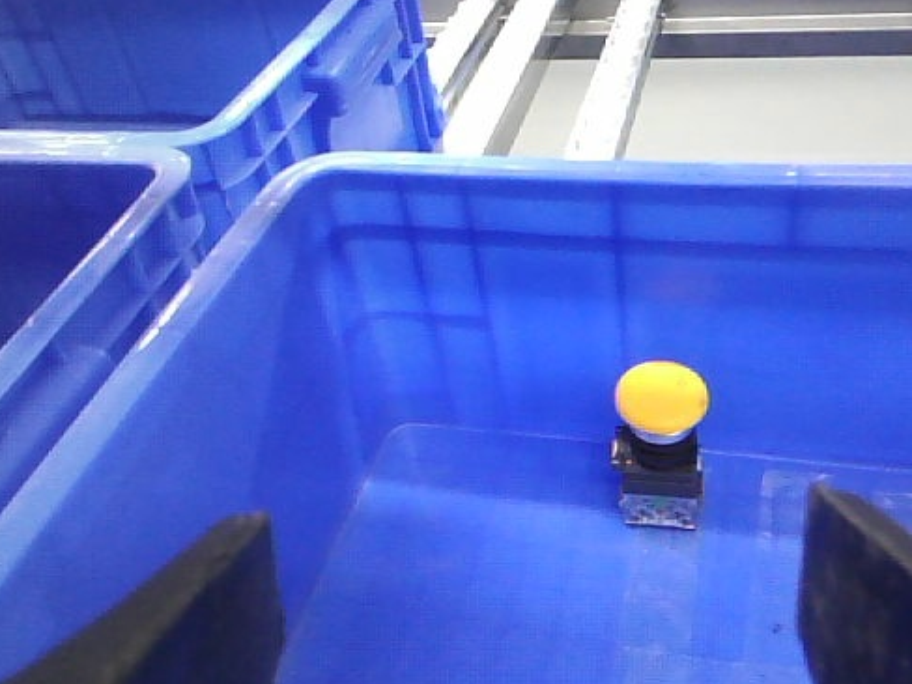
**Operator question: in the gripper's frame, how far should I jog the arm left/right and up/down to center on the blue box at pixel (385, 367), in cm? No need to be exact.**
7 centimeters left; 10 centimeters down.

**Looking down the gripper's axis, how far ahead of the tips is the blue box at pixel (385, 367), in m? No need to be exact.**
0.30 meters.

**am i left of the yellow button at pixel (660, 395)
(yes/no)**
Yes.

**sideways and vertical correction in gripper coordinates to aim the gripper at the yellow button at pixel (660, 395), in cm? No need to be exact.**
5 centimeters right; 8 centimeters down.

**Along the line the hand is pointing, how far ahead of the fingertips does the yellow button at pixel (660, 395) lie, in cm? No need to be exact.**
23 centimeters.

